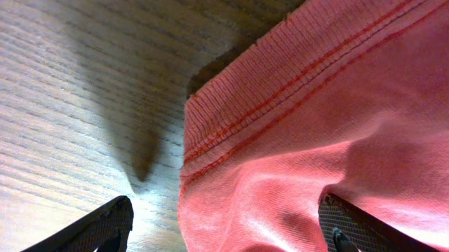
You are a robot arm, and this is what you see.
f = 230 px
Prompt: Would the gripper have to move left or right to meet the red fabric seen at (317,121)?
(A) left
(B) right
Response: B

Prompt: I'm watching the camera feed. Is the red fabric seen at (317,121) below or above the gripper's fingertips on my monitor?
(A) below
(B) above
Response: B

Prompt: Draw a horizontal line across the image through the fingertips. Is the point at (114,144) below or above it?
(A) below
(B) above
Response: B

